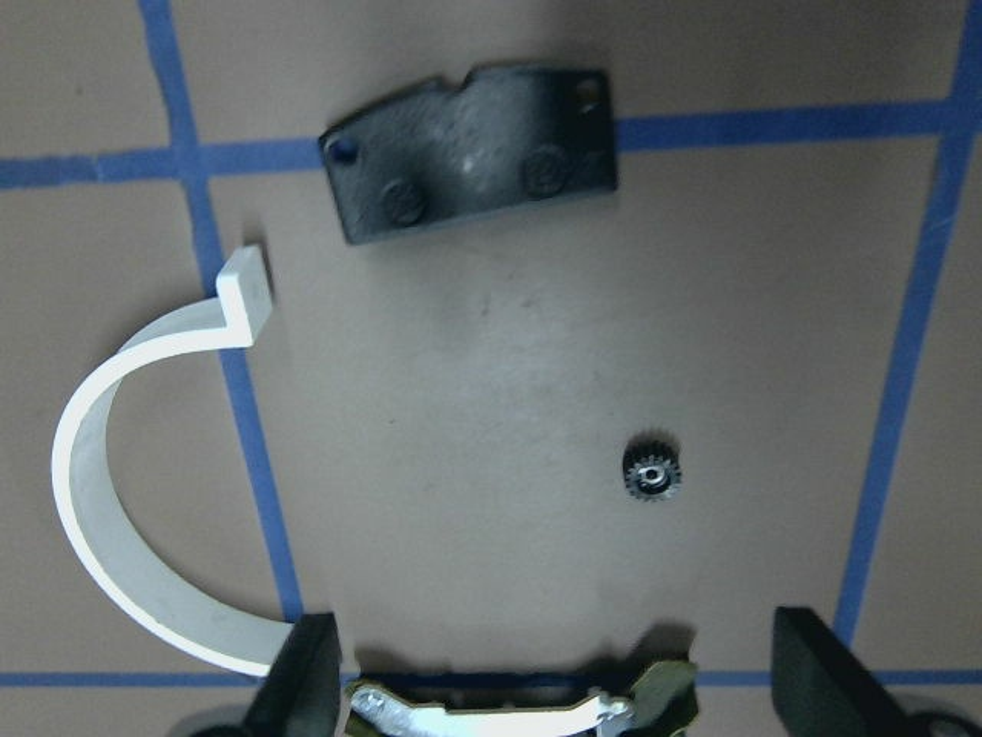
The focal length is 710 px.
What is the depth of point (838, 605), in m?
0.302
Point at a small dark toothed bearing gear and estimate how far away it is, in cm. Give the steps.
Pixel: (652, 475)
Opposite edges: (623, 470), (680, 470)
Apparent span = 680 - 623 = 57 px
True span ~ 2.1 cm
Distance from the camera = focal length * true span / apparent span = 710 * 2.1 / 57 = 26.2 cm
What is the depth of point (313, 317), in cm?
25.4
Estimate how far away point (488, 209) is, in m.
0.223
